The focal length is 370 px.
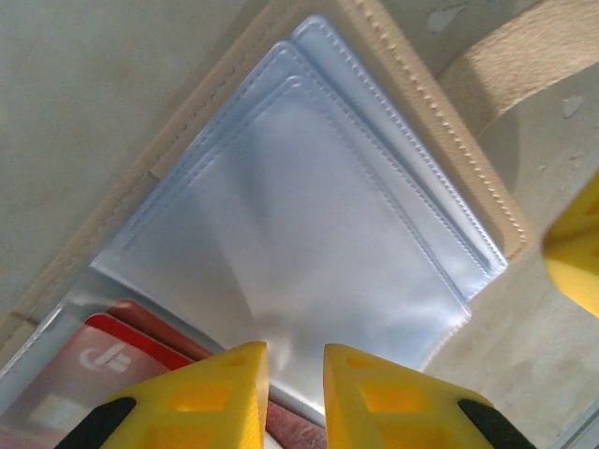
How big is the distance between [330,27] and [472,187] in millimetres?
60

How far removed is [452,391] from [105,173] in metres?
0.082

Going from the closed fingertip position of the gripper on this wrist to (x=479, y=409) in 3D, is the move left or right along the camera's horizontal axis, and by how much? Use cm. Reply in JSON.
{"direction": "right", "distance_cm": 3.1}

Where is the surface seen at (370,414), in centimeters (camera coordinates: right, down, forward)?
(1.3, 3.1, 6.0)

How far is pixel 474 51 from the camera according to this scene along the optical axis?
93 millimetres

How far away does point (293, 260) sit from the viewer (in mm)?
92

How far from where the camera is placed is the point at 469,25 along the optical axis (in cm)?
9.1

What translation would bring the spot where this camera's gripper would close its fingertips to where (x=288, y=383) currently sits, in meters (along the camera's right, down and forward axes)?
(-0.002, 0.010, 0.011)

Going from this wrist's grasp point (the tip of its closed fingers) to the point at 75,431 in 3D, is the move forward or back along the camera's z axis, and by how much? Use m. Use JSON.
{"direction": "back", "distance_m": 0.038}

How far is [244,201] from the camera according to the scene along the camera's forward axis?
0.083m

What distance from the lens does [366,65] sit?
8.7 cm

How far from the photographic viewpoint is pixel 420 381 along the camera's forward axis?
2.78 inches

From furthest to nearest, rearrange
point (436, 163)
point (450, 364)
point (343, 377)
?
point (450, 364) → point (436, 163) → point (343, 377)

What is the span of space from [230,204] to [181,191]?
11 millimetres

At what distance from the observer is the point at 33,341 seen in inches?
3.33

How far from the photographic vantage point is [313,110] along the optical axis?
3.16 inches

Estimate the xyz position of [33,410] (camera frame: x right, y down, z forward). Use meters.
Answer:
(-0.062, 0.043, 0.087)

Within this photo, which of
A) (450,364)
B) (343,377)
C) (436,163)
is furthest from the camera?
(450,364)

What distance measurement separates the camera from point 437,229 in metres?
0.101

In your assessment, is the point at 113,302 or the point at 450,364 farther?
the point at 450,364

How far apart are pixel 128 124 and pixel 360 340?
8.3 cm

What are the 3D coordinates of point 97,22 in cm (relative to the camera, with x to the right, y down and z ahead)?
(-3.7, -3.9, 6.9)

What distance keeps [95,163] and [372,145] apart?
6.1cm

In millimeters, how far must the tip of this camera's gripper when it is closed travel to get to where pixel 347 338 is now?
19

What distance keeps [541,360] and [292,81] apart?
159mm

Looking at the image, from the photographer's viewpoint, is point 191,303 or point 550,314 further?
point 550,314
